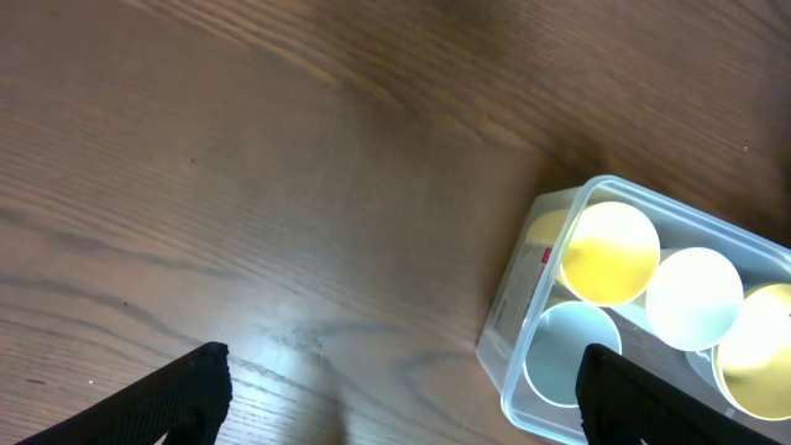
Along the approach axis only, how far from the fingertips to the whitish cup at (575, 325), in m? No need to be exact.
Around 0.16 metres forward.

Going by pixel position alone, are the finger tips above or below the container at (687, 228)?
In the photo, the finger tips are below the container at (687, 228).

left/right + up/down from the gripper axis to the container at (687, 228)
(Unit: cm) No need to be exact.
Go 22 centimetres right and 7 centimetres down.

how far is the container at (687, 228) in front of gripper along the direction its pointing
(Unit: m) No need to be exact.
About 0.21 metres.

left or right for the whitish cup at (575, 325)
For the whitish cup at (575, 325), it's right.

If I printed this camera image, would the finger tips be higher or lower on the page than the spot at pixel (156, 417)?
The finger tips are higher in the camera image.

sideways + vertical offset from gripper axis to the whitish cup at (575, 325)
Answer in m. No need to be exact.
Move 0.13 metres right and 0.13 metres down.

